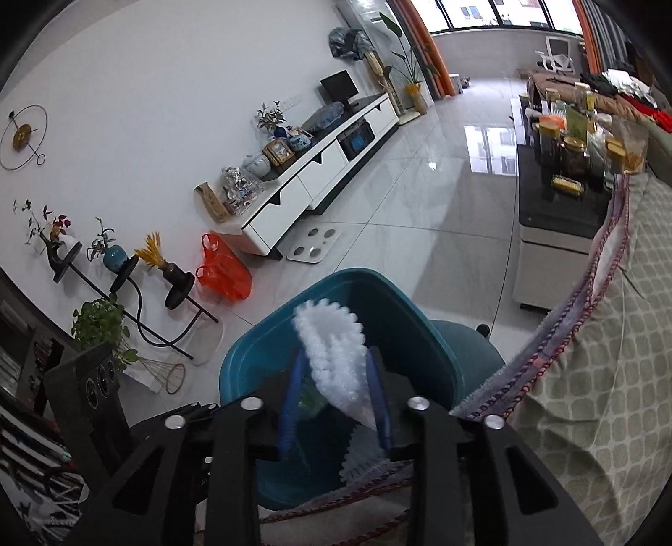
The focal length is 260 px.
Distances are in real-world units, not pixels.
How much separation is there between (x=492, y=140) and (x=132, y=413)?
3.282 metres

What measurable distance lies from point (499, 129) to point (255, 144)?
75.42 inches

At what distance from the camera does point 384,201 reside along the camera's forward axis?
1.483 m

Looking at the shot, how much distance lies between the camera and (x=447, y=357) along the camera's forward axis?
0.164 m

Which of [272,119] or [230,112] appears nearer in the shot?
[230,112]

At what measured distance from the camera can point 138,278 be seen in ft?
3.750

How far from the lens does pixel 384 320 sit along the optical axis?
10.23 inches

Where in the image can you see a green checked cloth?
[597, 378]

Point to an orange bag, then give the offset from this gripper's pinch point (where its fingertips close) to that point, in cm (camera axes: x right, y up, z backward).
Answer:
[223,273], offset (-61.9, 12.6, -125.3)

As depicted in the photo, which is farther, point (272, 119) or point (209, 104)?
point (272, 119)

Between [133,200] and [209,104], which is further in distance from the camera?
[209,104]

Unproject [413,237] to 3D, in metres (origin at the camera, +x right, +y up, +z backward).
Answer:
(0.398, 0.250, -1.197)

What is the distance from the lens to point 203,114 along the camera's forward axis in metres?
1.214

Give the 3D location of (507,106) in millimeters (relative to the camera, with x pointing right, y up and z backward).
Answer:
(1765, 1831, -1625)

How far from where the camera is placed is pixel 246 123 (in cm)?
145.0

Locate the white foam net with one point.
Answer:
(332, 357)

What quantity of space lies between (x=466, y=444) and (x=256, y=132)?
195.5cm

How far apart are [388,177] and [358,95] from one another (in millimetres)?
1316

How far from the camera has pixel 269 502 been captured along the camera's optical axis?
0.459ft

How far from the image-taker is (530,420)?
2.62 inches
